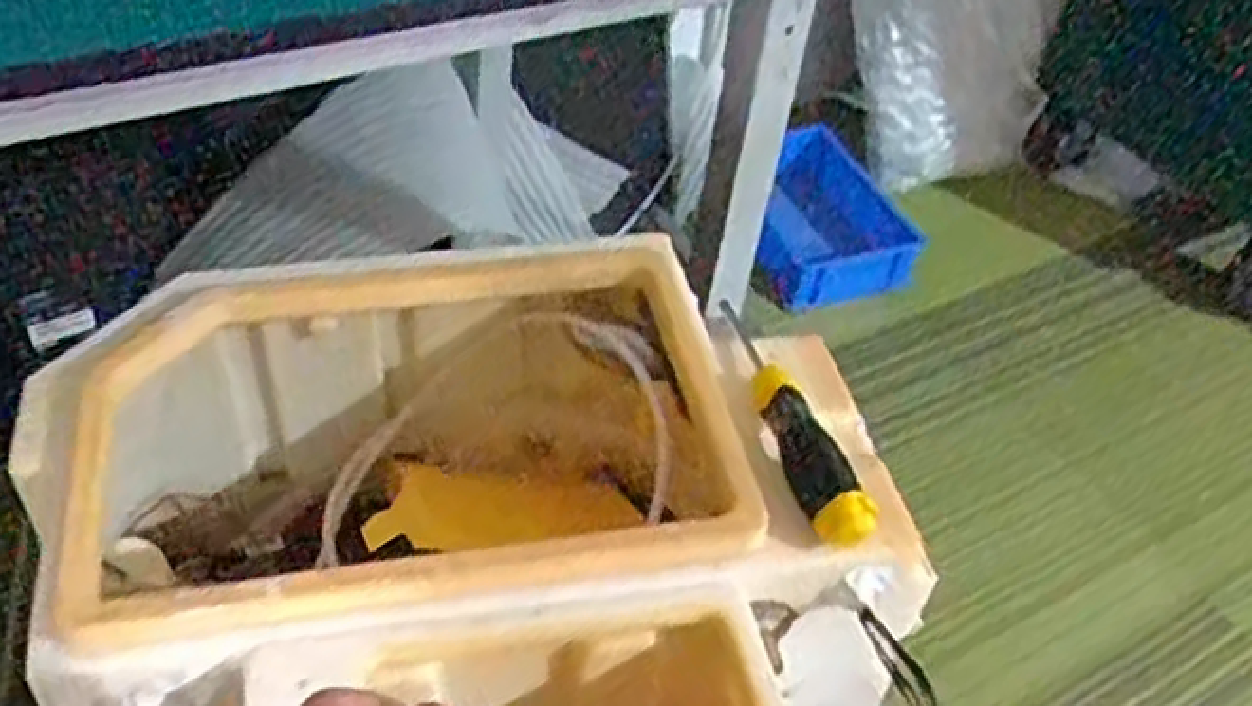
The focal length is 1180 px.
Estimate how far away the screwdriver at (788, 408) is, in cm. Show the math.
Edges: (718, 302), (861, 541)
Actual span across the line of sight ≈ 13.2 cm
Apparent span = √((861 - 718)² + (541 - 302)²) = 279 px
Depth = focal length × actual span / apparent span = 1180 × 13.2 / 279 = 55.8 cm
